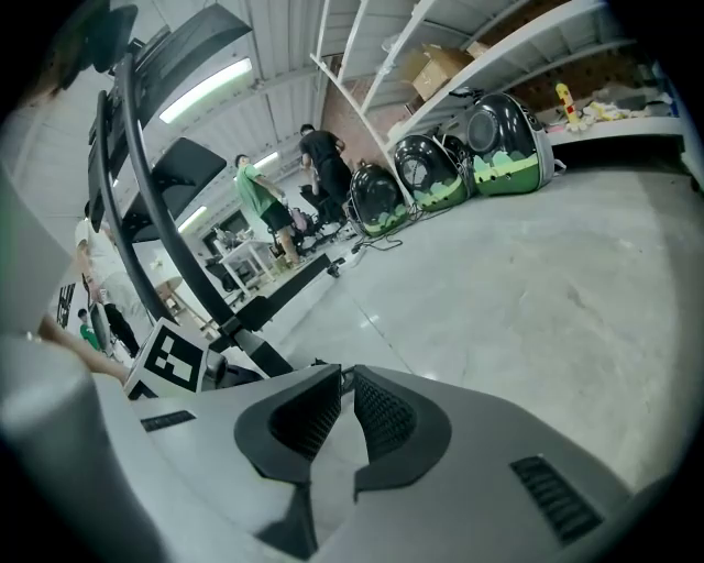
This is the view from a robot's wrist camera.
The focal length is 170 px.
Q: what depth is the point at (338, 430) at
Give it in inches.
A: Close to 6.0 in.
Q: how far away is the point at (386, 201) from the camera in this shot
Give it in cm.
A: Approximately 87.1 cm.
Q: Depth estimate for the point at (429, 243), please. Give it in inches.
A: 19.4 in from the camera.
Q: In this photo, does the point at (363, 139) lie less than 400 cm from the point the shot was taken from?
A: yes
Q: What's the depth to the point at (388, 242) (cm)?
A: 76.1 cm from the camera.
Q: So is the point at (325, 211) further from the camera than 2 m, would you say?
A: yes
